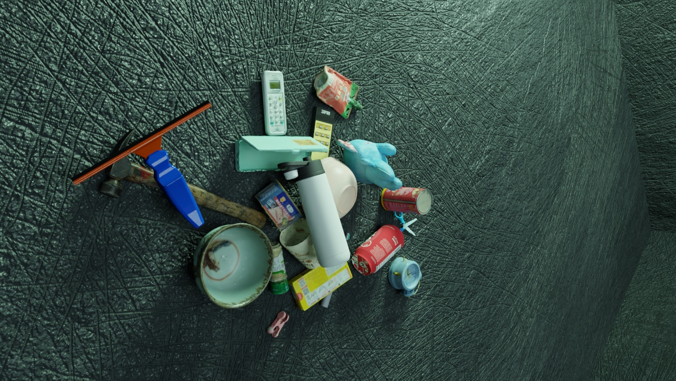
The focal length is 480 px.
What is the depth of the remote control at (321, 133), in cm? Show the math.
Edge pixels: (324, 107), (316, 159)
Actual size across the view: about 12.1 cm
Size in the image = sqrt((324 - 316)^2 + (159 - 107)^2) = 53 px
Depth = focal length * actual size / size in the image = 480 * 12.1 / 53 = 109.6 cm
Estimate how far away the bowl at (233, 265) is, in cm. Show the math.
Edge pixels: (234, 223), (234, 308)
Actual size across the view: about 16.2 cm
Size in the image = 308 - 223 = 85 px
Depth = focal length * actual size / size in the image = 480 * 16.2 / 85 = 91.5 cm
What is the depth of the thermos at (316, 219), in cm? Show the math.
Edge pixels: (298, 161), (342, 265)
Actual size across the view: about 23.2 cm
Size in the image = sqrt((342 - 298)^2 + (265 - 161)^2) = 113 px
Depth = focal length * actual size / size in the image = 480 * 23.2 / 113 = 98.5 cm
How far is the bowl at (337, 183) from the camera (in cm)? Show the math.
Edge pixels: (328, 156), (347, 213)
Actual size across the view: about 13.5 cm
Size in the image = sqrt((347 - 328)^2 + (213 - 156)^2) = 60 px
Depth = focal length * actual size / size in the image = 480 * 13.5 / 60 = 108.0 cm
